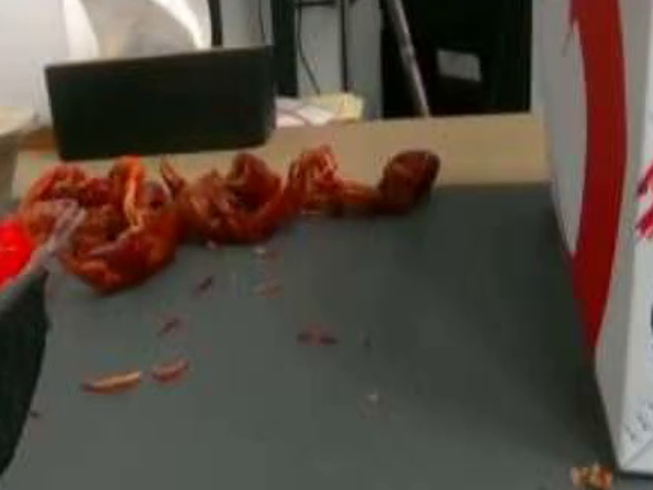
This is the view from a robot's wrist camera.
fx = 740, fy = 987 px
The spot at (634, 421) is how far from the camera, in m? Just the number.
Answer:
0.264
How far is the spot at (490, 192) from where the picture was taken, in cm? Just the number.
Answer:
57.1
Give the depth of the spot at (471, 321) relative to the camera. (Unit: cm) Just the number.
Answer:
38.7
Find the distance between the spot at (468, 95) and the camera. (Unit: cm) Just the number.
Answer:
279.6
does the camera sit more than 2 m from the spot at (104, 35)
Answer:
No
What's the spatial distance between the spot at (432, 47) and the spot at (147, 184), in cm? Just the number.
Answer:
238.5
